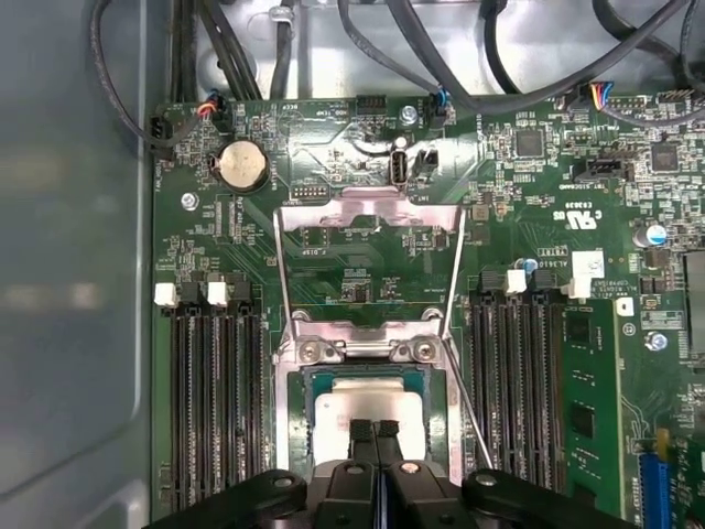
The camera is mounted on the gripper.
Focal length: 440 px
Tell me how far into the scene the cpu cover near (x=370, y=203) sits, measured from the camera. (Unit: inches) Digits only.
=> 7.1
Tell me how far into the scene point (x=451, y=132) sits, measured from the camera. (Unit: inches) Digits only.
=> 7.4
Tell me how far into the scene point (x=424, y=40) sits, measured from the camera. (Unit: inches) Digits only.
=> 5.6
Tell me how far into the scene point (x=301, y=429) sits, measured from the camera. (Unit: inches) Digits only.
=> 7.0
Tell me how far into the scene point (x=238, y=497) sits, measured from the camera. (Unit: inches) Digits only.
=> 3.7
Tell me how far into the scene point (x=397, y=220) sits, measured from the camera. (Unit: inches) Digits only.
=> 7.2
